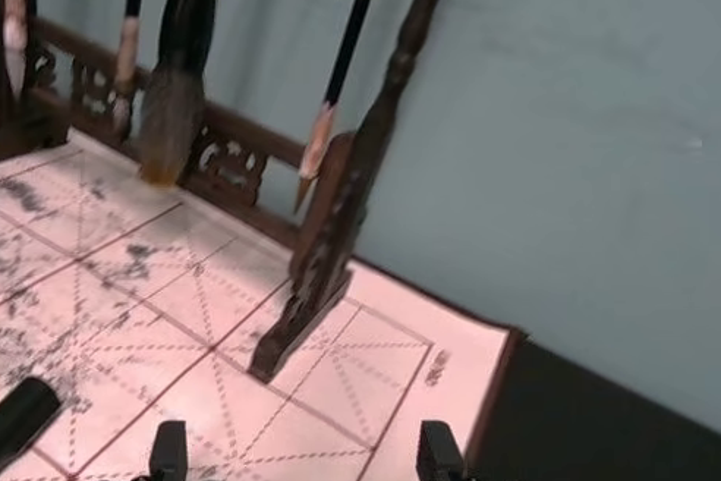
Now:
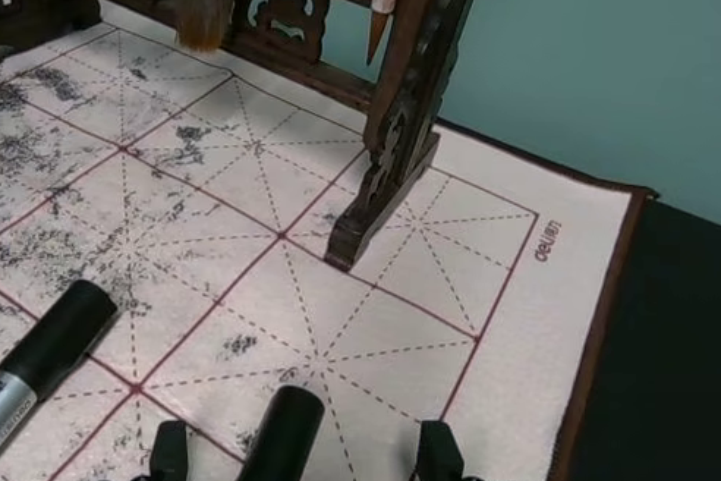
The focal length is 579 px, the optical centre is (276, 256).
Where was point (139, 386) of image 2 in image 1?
[75, 476]
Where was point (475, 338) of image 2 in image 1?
[371, 449]
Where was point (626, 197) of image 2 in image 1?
[503, 335]
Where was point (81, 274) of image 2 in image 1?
[30, 371]
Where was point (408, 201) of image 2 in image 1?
[323, 326]
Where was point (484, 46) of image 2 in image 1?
[392, 201]
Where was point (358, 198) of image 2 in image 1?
[279, 322]
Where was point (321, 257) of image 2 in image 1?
[245, 369]
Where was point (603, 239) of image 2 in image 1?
[482, 370]
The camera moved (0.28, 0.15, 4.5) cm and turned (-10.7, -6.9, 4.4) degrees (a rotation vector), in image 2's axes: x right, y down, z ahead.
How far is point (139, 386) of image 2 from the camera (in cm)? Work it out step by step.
In image 1: (75, 476)
Lens distortion: small
With the camera's turn undone = (75, 476) rotated by (10.7, 6.9, -4.4) degrees = (170, 365)
Parallax in x = 170 - 139 = 31 px
Pixels from centre = 170 - 276 = -106 px
Depth = (focal length * move right - pixels from centre * move ahead) / parallax = (579 * 0.28 - (-106) * 4.5) / 31 = (162.12 - (-477)) / 31 = 639.12 / 31 = 20.6 cm
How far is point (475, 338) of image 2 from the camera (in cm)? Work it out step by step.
In image 1: (371, 449)
Lens distortion: small
With the camera's turn undone = (371, 449) rotated by (10.7, 6.9, -4.4) degrees = (449, 328)
Parallax in x = 449 - 475 = -26 px
Pixels from centre = 449 - 276 = 173 px
Depth = (focal length * move right - pixels from centre * move ahead) / parallax = (579 * 0.28 - 173 * 4.5) / (-26) = (162.12 - 778.5) / (-26) = -616.38 / (-26) = 23.7 cm
